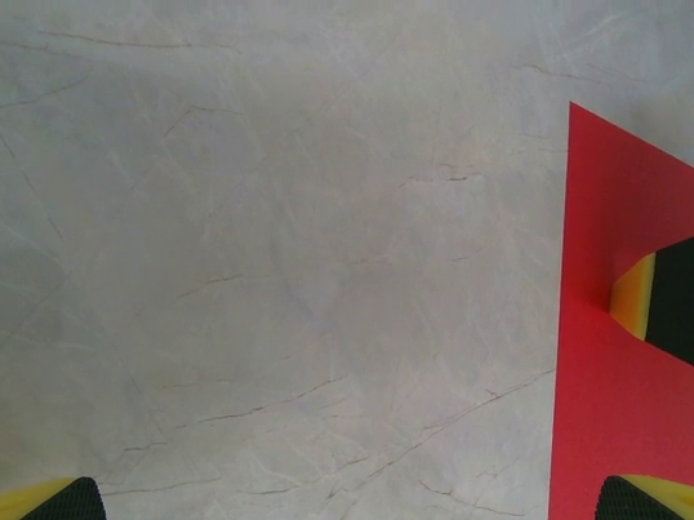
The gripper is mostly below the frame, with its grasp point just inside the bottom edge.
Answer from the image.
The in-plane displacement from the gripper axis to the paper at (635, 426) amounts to 6 in to the right and 3 in down.
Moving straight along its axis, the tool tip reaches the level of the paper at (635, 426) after 5 in.
